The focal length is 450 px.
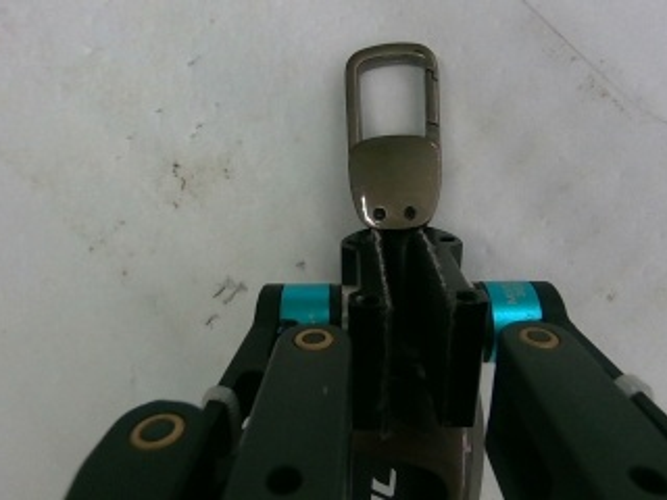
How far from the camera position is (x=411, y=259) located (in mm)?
87

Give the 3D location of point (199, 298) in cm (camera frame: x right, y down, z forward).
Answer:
(-3.5, 1.3, 12.1)

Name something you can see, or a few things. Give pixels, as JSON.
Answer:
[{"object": "dark metal snap clasp", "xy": [392, 134]}]

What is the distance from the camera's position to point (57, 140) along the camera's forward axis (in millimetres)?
124

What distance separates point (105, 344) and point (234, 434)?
3.02 inches

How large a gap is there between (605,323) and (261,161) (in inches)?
3.63

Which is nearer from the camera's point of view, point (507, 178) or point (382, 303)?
point (382, 303)

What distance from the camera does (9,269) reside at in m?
0.131

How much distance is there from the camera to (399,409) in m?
0.086

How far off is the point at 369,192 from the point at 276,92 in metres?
0.044

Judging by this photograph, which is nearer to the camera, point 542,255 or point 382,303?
point 382,303

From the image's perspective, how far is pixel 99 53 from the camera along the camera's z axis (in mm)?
120

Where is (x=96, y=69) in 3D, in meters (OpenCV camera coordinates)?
(-0.062, -0.047, 0.120)

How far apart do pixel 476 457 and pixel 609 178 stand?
69 mm

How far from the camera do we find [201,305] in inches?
4.76

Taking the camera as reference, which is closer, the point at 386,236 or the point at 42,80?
the point at 386,236

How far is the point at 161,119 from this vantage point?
11.9 centimetres

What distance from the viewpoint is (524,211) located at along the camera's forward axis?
10.6 centimetres
